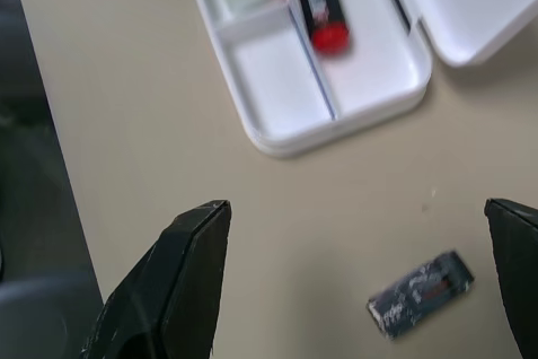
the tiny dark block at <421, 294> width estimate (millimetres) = 18
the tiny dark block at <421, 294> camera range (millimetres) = 177
